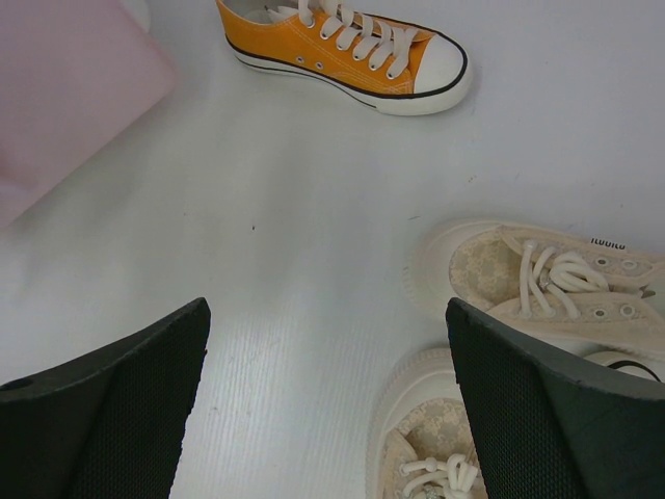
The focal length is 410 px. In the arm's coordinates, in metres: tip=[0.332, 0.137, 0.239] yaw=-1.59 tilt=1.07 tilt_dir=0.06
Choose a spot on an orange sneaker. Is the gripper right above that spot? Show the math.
Orange sneaker: pixel (402, 68)
Where the gripper would land: (365, 321)
Offset right in the picture ~ 0.042 m
Offset up in the picture ~ 0.215 m
Picture right, in the arm's axes = (cos(yaw), sin(yaw)) = (cos(-1.59), sin(-1.59)) = (-0.019, -1.000)
Picture up, in the arm's axes = (-sin(yaw), cos(yaw)) = (1.000, -0.019)
Move = offset right * picture right + offset up * picture up = 0.042 * (-0.019, -1.000) + 0.215 * (1.000, -0.019) = (0.214, -0.046) m
New position = tip + move = (0.332, 0.137) + (0.214, -0.046) = (0.546, 0.091) m
Length of the move = sqrt(0.214**2 + (-0.046)**2) = 0.219 m
Lined up (within 0.02 m)? 0.219 >= 0.02, so no
